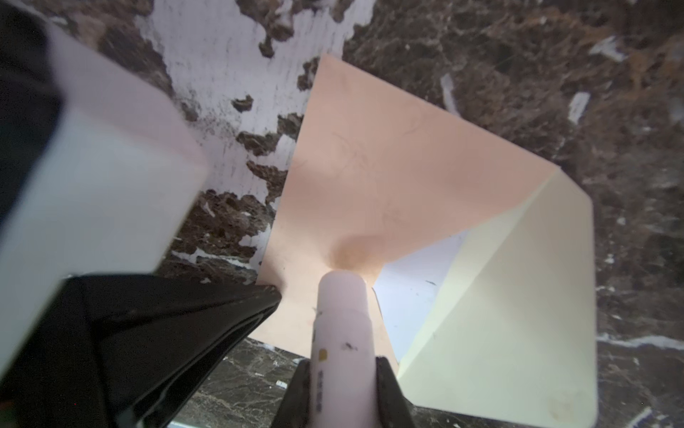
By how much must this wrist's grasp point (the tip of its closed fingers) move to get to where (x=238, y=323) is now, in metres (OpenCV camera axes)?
(-0.045, -0.004, 0.015)

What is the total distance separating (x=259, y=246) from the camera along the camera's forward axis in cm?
13.3

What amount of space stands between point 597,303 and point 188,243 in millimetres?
234

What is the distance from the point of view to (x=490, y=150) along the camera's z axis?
0.107 m

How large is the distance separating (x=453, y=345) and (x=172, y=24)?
21.1 centimetres

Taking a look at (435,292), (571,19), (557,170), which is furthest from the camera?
(435,292)

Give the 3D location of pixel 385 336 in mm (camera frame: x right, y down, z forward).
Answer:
(29, 72, 152)

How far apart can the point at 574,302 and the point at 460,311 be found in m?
0.064

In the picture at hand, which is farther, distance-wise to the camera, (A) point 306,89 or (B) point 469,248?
(B) point 469,248

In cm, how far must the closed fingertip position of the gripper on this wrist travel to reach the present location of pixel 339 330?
1.3

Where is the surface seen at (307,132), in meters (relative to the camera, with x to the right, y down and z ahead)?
(-0.014, -0.035, 0.108)

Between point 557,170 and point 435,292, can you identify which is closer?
point 557,170

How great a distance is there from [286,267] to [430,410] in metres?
0.154

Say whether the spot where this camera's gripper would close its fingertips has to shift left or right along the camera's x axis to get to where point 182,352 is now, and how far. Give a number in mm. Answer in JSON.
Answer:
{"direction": "left", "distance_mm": 53}

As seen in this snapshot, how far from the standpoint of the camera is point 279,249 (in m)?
0.132

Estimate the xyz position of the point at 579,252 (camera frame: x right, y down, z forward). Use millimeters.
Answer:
(125, 18, 125)

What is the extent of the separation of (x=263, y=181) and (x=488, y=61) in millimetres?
109

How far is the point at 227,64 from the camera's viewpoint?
0.101 metres

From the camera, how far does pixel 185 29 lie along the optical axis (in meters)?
0.097

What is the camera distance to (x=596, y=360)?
0.153 metres

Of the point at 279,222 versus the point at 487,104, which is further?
the point at 279,222

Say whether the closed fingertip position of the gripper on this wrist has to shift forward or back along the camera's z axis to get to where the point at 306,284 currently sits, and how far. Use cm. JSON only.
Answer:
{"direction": "forward", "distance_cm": 4.5}

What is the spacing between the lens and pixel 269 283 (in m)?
0.142

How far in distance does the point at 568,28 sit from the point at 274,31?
0.369ft

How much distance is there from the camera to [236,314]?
0.107 m

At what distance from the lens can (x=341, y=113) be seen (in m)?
0.105

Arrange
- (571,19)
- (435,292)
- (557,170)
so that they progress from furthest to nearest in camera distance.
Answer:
(435,292)
(557,170)
(571,19)
